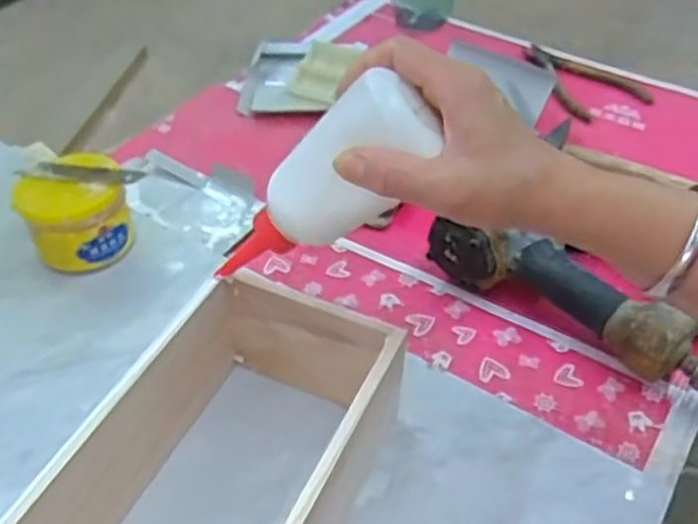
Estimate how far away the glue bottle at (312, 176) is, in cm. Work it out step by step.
Edges: (397, 74), (218, 277)
Real size ~ 14.9 cm
Apparent size = sqrt((397 - 218)**2 + (277 - 74)**2) = 271 px
Focal length ~ 740 px
Depth = focal length * real size / apparent size = 740 * 14.9 / 271 = 40.7 cm
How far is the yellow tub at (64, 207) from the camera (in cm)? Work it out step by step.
Edges: (11, 207), (129, 207)
Real size ~ 9.2 cm
Apparent size = 129 - 11 = 118 px
Depth = focal length * real size / apparent size = 740 * 9.2 / 118 = 57.7 cm
